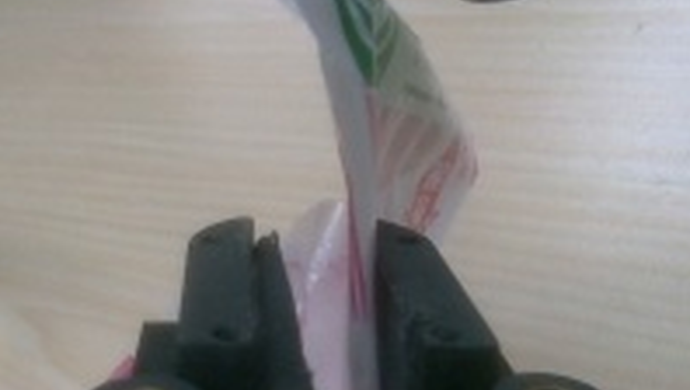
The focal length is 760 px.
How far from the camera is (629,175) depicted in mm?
266

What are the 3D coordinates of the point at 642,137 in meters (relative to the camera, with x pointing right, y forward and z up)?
(0.101, 0.279, 0.019)

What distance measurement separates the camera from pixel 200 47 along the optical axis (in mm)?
419

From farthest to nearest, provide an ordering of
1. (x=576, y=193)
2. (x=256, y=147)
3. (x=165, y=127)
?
(x=165, y=127) > (x=256, y=147) > (x=576, y=193)

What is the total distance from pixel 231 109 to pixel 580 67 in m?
0.152

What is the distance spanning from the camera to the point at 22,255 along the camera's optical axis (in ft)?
1.007

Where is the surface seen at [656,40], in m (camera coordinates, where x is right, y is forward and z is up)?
(0.121, 0.322, 0.061)

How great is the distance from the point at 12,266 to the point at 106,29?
221 mm

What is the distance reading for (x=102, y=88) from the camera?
0.410m

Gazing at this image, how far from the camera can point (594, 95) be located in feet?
0.997

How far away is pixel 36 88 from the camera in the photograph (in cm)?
43.5

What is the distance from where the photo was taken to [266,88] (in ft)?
1.202

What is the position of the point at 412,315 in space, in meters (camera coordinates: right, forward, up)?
(0.007, 0.079, -0.012)

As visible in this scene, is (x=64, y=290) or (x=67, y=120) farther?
(x=67, y=120)

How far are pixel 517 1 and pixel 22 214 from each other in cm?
25.1

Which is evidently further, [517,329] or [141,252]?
[141,252]

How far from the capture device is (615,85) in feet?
1.004

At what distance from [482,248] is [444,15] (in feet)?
0.532

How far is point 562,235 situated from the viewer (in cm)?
25.2

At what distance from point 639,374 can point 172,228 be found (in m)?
0.175

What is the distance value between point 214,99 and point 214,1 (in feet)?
0.387

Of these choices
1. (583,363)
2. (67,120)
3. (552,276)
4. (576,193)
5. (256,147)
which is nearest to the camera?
(583,363)

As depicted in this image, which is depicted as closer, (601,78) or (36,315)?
(36,315)
